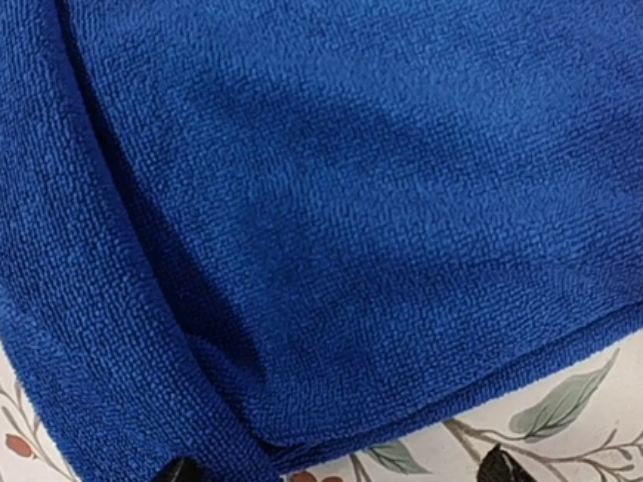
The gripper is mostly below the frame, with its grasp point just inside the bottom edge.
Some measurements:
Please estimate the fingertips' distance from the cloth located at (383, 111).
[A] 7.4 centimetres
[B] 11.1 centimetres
A
